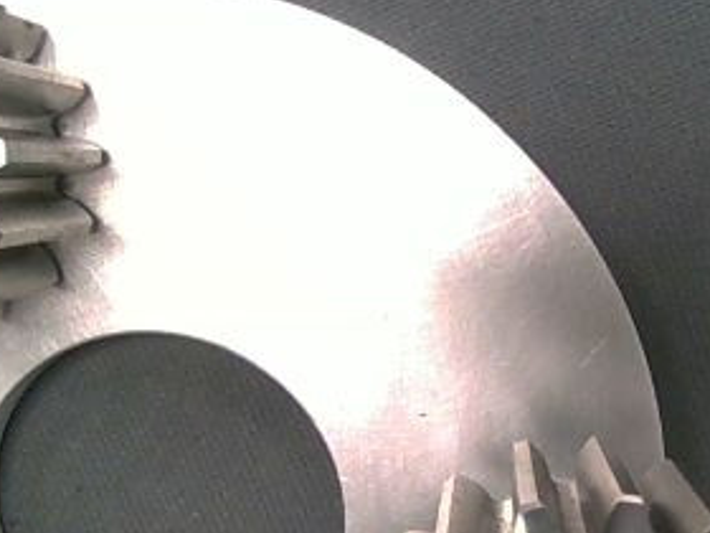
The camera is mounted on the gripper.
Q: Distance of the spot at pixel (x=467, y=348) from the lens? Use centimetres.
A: 12.5 cm
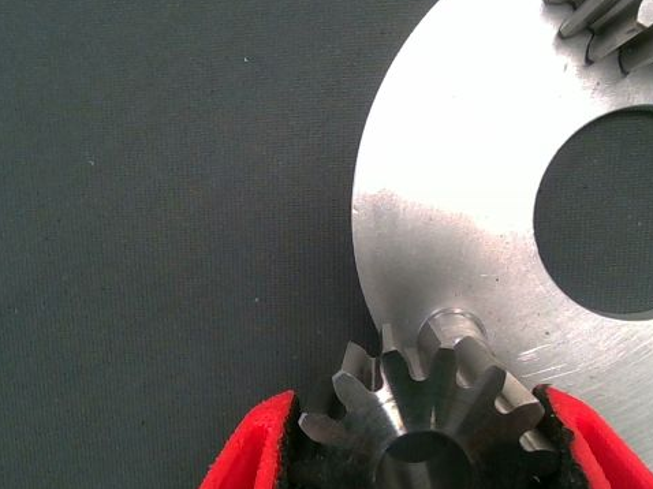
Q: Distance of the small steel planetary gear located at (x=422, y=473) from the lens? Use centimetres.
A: 8.2 cm
